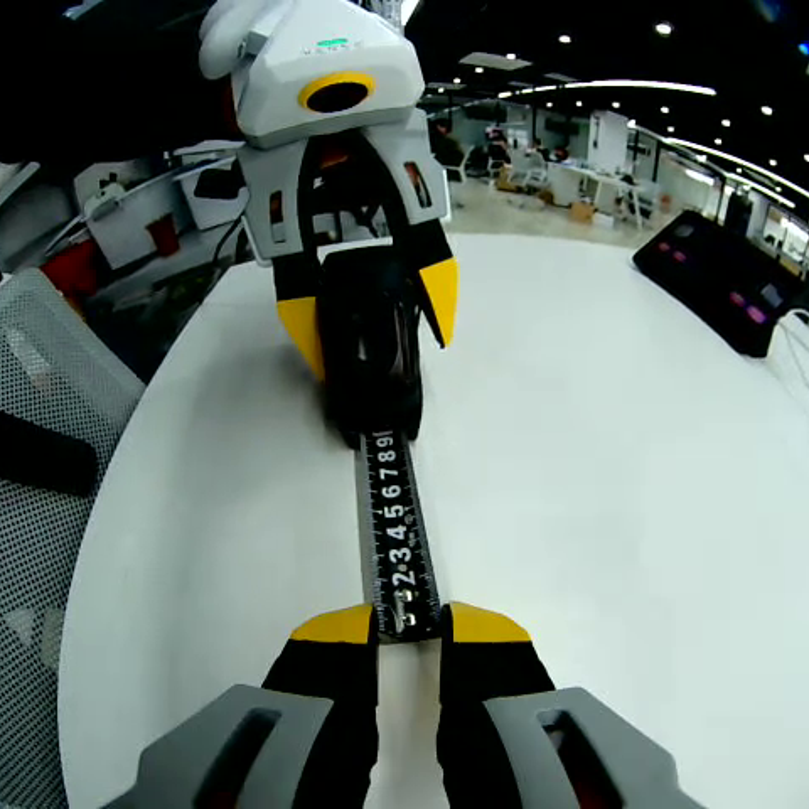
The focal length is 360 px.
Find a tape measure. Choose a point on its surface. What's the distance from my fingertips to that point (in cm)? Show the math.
Where the fingertips would meet: at (418, 593), depth ≈ 12.5 cm
Tape measure: at (400, 563), depth ≈ 13.0 cm
Ahead = object depth - fingertip depth = 13.0 - 12.5 = 0.5 cm
Right of the fingertips ≈ -0.7 cm
Down from the fingertips ≈ -1.1 cm
Distance = sqrt(ahead^2 + right^2 + down^2) = sqrt(0.5^2 + (-0.7)^2 + (-1.1)^2) = 1.4 cm
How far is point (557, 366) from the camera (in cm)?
22.1
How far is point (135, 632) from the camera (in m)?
0.112
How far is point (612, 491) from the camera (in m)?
0.156
